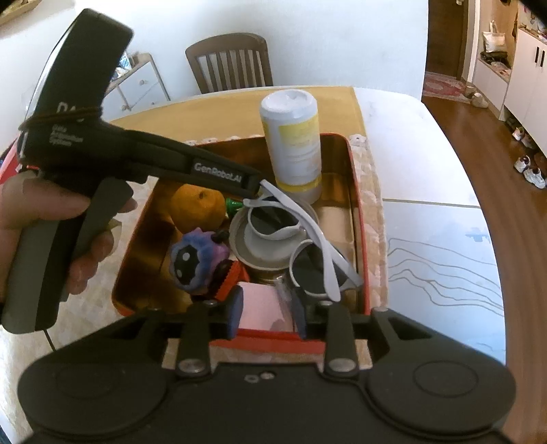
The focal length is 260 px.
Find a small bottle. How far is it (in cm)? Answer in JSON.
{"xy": [289, 118], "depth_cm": 16.7}
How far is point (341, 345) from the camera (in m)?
0.065
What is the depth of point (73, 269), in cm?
11.9
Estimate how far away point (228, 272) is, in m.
0.188
